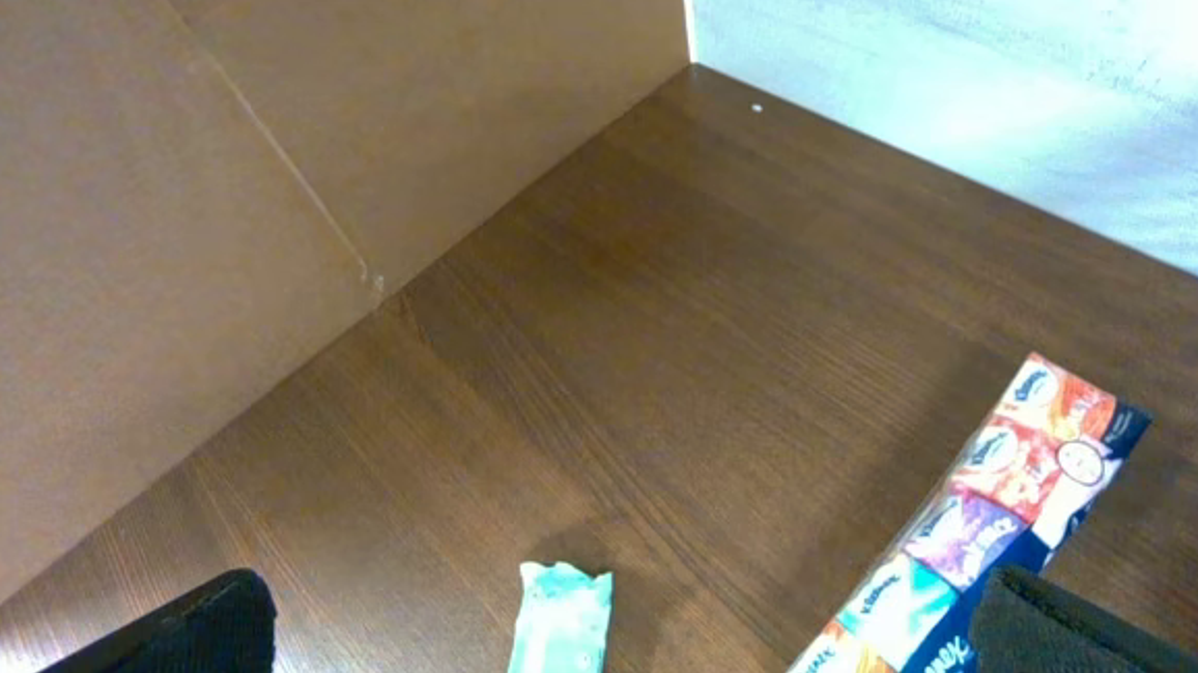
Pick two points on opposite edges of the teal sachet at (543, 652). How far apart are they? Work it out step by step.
Physical size ≈ 5.6 cm
Endpoints: (511, 647), (603, 663)
Size in pixels = √((603 − 511)² + (663 − 647)²) = 93 px
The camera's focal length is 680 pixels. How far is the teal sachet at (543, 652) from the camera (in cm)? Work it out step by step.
Distance = focal length × physical size / size in pixels = 680 × 5.6 / 93 = 40.9 cm
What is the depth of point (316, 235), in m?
0.527
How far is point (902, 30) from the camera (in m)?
0.535
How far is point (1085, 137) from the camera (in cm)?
48.7
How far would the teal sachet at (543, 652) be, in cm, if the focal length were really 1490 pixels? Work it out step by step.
Distance = focal length × physical size / size in pixels = 1490 × 5.6 / 93 = 89.7 cm
